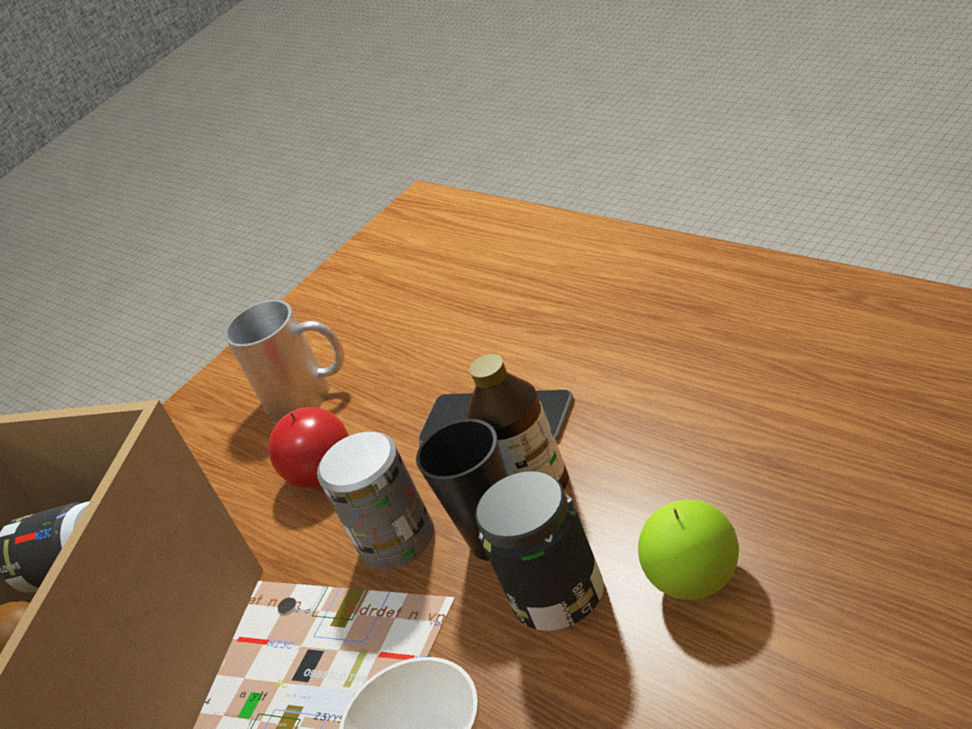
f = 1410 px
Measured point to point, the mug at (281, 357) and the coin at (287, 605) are 0.3 metres apart.
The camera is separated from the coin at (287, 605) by 1.3 metres.
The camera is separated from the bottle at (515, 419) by 1.2 metres.
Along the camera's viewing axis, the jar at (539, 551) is 1.1 metres out.
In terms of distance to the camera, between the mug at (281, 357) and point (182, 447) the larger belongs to the mug at (281, 357).
